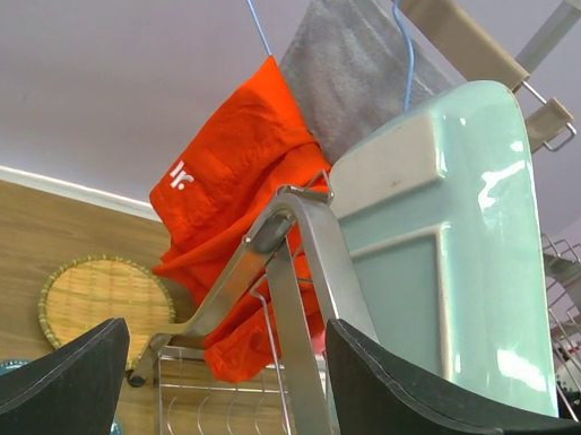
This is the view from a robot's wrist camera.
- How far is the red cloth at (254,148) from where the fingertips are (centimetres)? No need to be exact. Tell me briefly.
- My estimate: 33 cm.
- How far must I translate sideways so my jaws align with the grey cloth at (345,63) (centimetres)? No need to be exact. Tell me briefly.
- Just about 10 cm to the right.
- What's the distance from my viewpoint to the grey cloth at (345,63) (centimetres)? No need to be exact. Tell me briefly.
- Maybe 41 cm.
